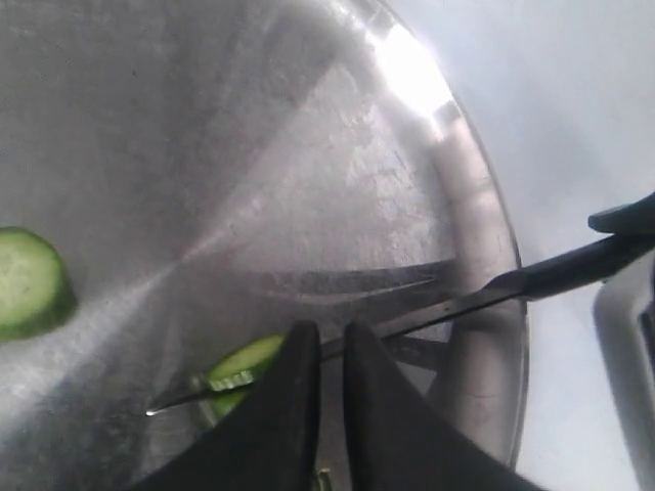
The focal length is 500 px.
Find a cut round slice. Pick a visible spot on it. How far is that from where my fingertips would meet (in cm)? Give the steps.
Where the fingertips would meet: at (333, 357), depth ≈ 12.0 cm
Cut round slice: at (37, 297), depth ≈ 12.6 cm
Forward = object depth - fingertip depth = 12.6 - 12.0 = 0.6 cm
Right of the fingertips ≈ -7.3 cm
Down from the fingertips ≈ -1.4 cm
Straight-line distance = √(forward² + right² + down²) = √(0.6² + (-7.3)² + (-1.4)²) = 7.5 cm
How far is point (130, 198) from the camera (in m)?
0.15
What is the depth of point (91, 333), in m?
0.14
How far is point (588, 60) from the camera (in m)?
0.31
